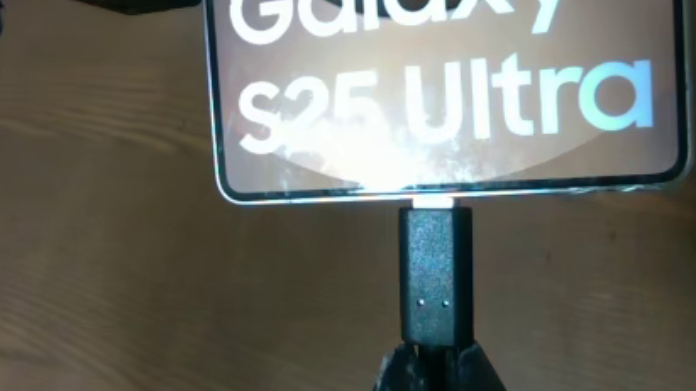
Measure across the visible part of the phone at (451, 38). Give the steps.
Real size: about 7.5 cm
Edges: (207, 48), (684, 29)
Size in the image = sqrt((684 - 207)^2 + (48 - 29)^2) = 477 px
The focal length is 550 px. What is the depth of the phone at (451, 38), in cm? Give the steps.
Distance = focal length * real size / size in the image = 550 * 7.5 / 477 = 8.6 cm
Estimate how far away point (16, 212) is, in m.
0.492
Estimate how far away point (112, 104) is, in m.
0.509
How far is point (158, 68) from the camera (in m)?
0.507
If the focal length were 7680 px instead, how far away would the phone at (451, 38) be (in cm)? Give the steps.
Distance = focal length * real size / size in the image = 7680 * 7.5 / 477 = 120.8 cm
